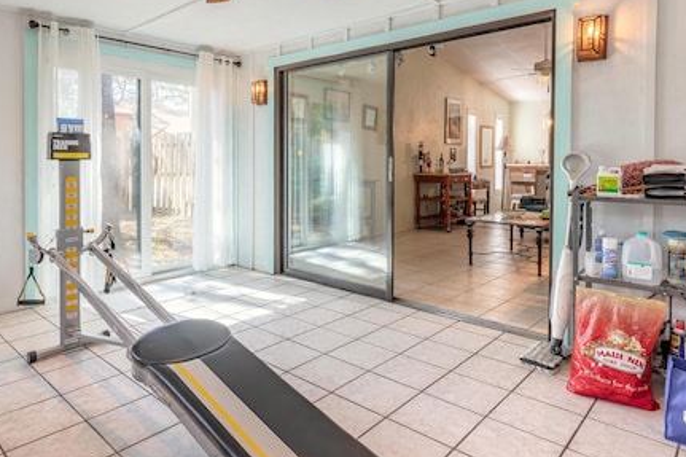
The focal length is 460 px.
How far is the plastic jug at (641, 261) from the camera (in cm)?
246.7
